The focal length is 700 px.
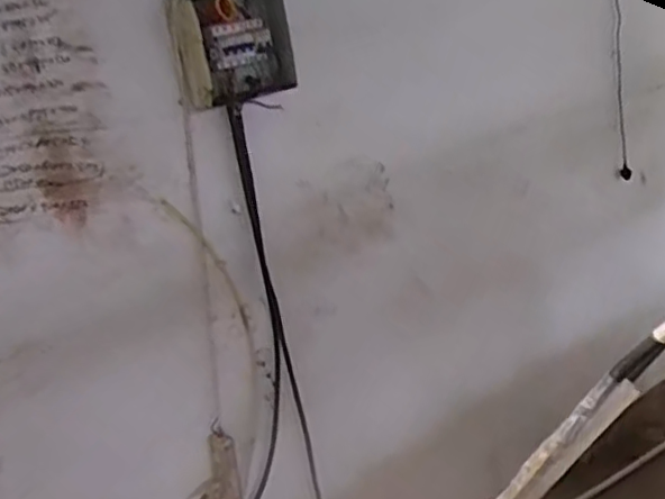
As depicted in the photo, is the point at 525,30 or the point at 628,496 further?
the point at 628,496

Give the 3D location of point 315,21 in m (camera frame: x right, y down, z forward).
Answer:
(-0.036, -0.472, 1.474)

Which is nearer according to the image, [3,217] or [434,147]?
[3,217]

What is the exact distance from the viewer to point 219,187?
141.2cm

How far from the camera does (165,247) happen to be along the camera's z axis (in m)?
1.41

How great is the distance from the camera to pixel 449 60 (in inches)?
71.09

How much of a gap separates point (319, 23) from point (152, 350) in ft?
2.48

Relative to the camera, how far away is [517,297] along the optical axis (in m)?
1.99

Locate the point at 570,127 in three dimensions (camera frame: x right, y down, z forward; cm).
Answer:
(69.3, -35.5, 205.1)

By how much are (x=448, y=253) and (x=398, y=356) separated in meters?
0.31

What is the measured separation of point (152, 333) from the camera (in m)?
1.41

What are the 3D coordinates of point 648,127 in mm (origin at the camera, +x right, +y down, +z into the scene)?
(955, -368, 2121)

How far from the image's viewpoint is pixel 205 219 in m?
1.40

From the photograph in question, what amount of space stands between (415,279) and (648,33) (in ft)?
3.49

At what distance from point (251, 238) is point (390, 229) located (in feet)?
1.35

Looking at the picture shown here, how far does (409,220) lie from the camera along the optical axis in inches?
69.55

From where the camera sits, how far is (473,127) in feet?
6.17

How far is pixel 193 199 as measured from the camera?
4.577ft

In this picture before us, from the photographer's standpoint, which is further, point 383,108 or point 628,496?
point 628,496

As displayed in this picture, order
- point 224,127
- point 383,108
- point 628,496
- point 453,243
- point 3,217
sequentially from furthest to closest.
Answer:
1. point 628,496
2. point 453,243
3. point 383,108
4. point 224,127
5. point 3,217

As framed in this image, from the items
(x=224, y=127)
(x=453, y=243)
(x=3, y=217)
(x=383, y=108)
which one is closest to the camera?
(x=3, y=217)

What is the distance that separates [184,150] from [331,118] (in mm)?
333

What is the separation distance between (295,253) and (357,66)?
17.39 inches
